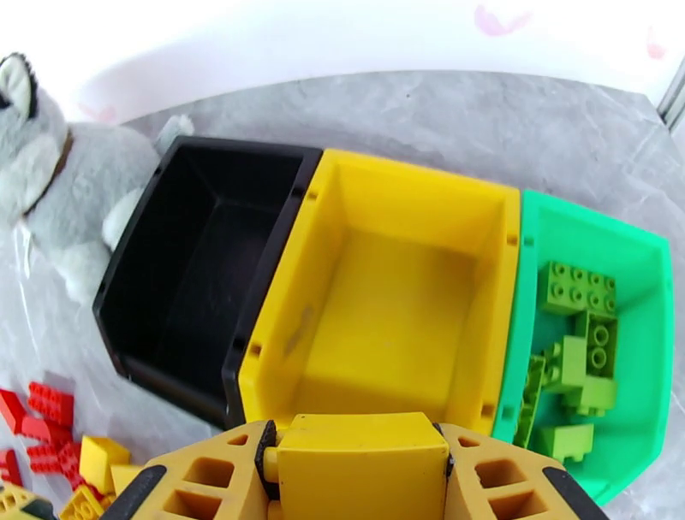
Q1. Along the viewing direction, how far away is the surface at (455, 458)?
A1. Estimated at 68 mm.

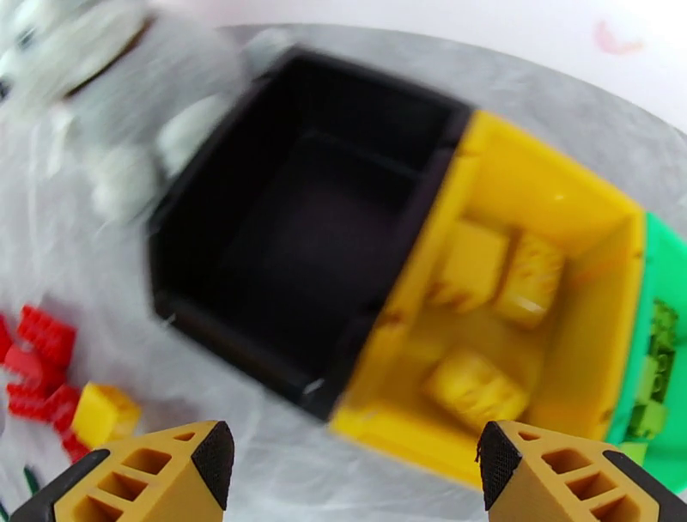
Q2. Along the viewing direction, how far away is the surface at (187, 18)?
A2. Estimated at 180 mm.

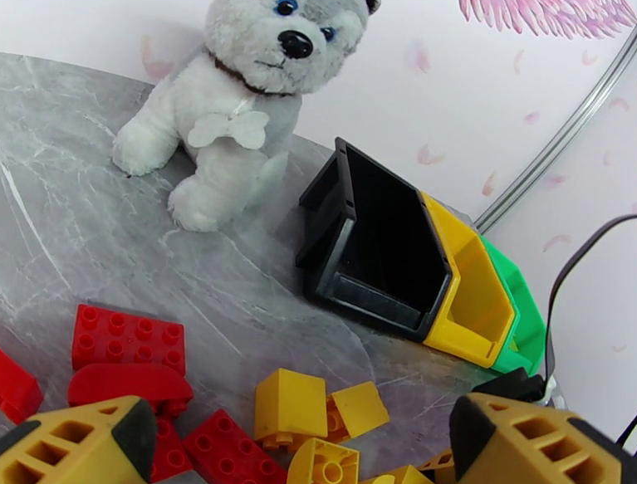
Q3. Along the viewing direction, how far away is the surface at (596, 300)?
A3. Estimated at 553 mm.

